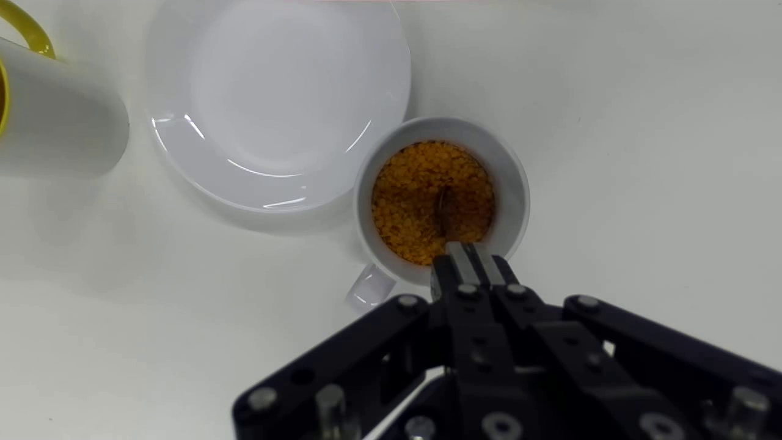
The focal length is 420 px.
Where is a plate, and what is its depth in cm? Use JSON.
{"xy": [278, 85], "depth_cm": 30.4}
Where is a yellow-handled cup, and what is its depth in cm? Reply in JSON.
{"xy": [61, 116], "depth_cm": 25.0}
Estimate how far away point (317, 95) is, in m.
0.303
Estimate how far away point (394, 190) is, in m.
0.205
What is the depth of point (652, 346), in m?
0.101
